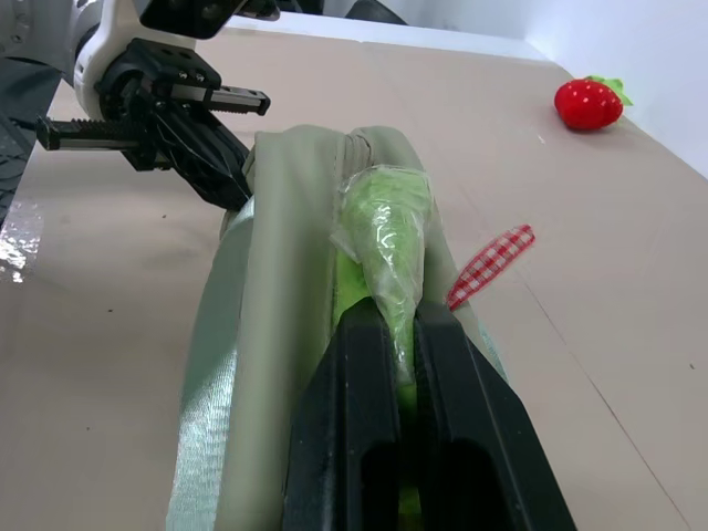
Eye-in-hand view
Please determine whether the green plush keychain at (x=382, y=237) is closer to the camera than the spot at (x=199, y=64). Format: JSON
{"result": true}
